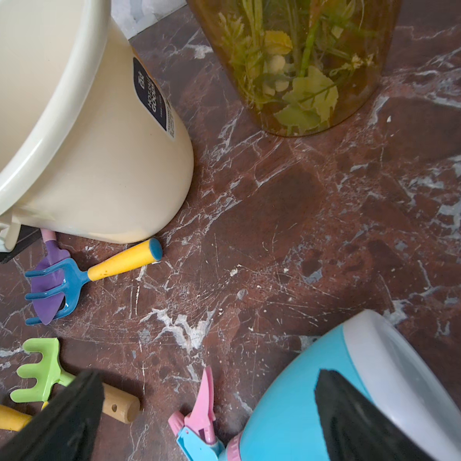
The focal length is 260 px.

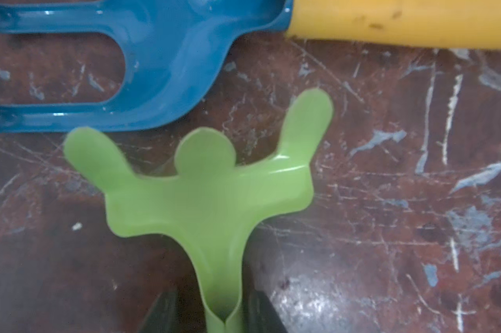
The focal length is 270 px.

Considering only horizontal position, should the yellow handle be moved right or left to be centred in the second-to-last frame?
right
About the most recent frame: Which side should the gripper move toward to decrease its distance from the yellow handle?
right
